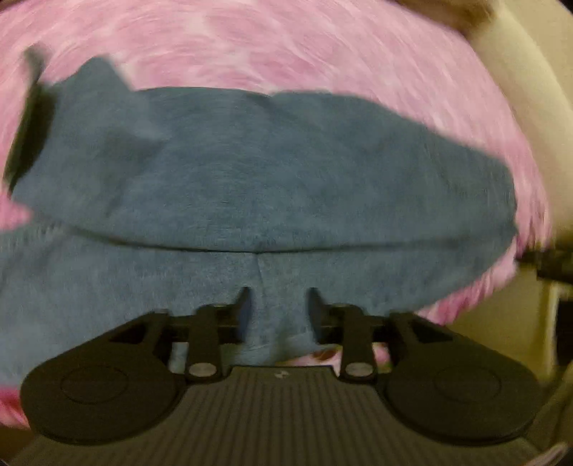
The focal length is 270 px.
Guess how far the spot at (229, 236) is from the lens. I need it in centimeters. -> About 22.3 cm
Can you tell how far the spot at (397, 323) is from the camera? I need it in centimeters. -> About 8.3 cm
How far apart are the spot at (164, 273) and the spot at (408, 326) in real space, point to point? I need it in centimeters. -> About 18.8 cm
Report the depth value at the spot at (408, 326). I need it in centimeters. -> About 8.0 cm
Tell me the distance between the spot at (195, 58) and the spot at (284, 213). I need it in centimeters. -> About 25.5 cm
